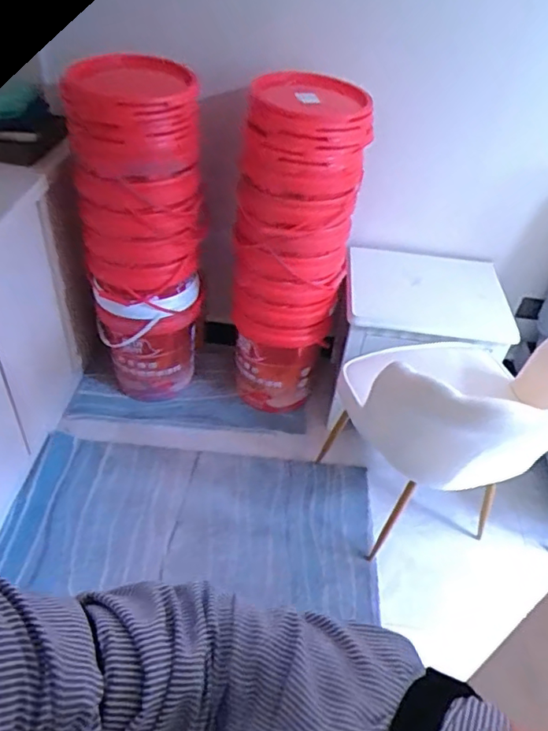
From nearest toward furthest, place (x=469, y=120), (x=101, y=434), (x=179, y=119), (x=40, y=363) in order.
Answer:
(x=179, y=119), (x=469, y=120), (x=40, y=363), (x=101, y=434)

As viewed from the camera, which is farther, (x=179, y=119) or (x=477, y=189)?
(x=477, y=189)

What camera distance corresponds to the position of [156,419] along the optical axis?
1775mm

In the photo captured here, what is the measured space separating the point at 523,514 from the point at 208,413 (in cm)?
99.4

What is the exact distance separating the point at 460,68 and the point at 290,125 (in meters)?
0.380

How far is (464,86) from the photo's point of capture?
1.252 metres

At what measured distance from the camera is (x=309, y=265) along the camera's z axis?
1.458m

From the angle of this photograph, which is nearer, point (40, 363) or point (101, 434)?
point (40, 363)

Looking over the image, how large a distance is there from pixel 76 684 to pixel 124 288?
1368 millimetres

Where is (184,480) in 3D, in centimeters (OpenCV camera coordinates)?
(-26.5, 34.2, 163.9)

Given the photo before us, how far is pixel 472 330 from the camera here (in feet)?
5.281

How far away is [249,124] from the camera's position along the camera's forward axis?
1.279 meters

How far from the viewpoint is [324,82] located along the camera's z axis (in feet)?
4.665

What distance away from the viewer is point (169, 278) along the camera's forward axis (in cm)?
148.9

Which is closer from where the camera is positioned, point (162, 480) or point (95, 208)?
point (95, 208)

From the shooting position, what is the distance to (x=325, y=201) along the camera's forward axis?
133.3 cm

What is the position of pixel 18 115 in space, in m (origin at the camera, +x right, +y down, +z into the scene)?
(-0.631, -0.618, 1.367)

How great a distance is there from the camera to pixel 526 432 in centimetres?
100.5

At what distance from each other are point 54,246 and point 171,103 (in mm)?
602

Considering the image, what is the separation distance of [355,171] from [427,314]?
508mm

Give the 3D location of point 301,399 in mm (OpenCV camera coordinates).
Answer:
(90, 110, 1782)

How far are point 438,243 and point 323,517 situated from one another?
912mm

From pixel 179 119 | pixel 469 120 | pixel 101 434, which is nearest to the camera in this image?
pixel 179 119
